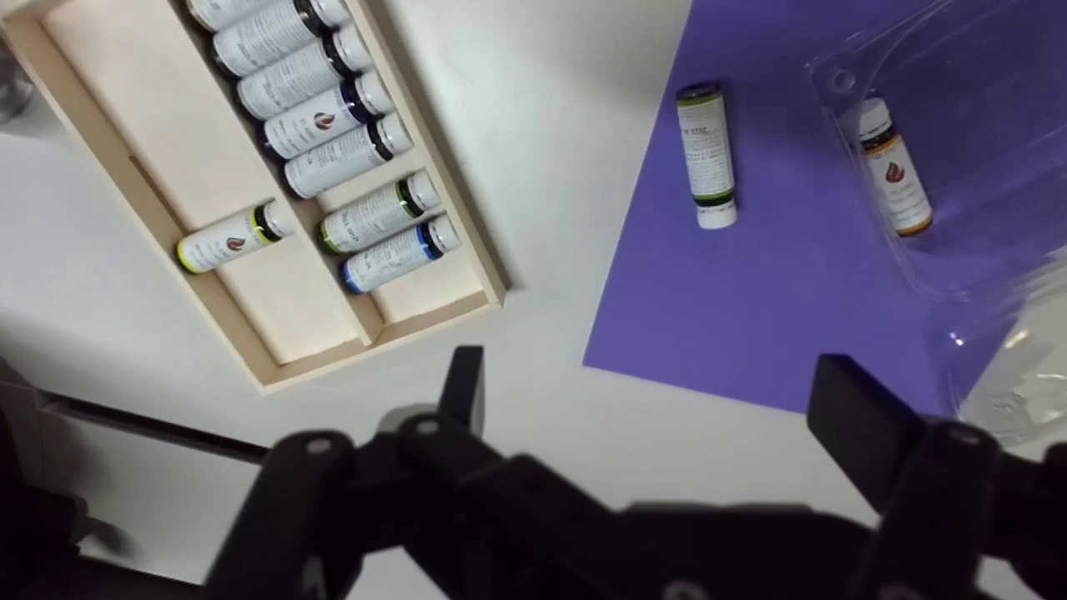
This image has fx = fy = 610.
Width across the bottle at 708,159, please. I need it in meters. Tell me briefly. The true width of the bottle at 708,159 is 0.024 meters.
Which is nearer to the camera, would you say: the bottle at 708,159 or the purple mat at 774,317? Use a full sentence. From the camera's viewpoint, the closer of the bottle at 708,159 and the purple mat at 774,317 is the bottle.
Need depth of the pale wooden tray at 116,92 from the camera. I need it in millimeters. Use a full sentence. The distance from the camera to the pale wooden tray at 116,92 is 357 millimeters.
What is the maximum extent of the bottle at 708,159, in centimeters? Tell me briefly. At its longest, the bottle at 708,159 measures roughly 8.1 centimeters.
